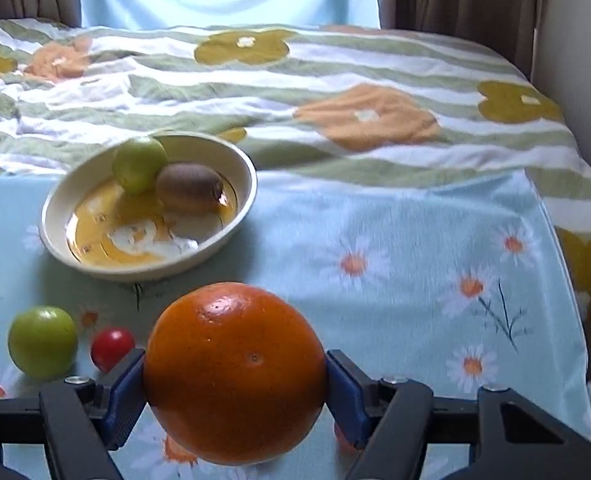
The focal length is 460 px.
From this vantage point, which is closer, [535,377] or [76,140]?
[535,377]

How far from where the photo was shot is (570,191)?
68.6 centimetres

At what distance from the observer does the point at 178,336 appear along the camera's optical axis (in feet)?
0.390

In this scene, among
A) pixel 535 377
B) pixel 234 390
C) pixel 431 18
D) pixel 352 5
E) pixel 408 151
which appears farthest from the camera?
pixel 352 5

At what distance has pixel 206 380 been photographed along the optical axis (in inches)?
4.41

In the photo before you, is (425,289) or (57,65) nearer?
(425,289)

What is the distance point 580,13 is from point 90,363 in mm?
1333

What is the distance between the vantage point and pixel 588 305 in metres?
0.567

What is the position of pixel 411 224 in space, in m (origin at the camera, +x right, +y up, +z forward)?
(0.106, 0.014, 0.413)

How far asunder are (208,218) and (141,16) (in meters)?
1.545

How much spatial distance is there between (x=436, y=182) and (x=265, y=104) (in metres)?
0.413

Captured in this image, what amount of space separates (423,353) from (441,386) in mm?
29

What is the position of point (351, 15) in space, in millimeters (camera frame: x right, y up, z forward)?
(228, 828, 1564)

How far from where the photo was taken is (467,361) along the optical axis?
31.0 centimetres

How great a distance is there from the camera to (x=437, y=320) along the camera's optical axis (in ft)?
1.106

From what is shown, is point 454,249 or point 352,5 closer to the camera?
point 454,249

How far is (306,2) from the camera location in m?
1.529

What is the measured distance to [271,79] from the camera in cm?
104.4

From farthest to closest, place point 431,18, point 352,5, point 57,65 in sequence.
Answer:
point 352,5 > point 431,18 > point 57,65

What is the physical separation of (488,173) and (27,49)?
1442mm

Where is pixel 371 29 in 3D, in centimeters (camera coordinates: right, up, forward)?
(24.5, 63.3, 128.7)

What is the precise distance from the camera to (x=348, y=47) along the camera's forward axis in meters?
1.145

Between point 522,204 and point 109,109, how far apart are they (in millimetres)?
911
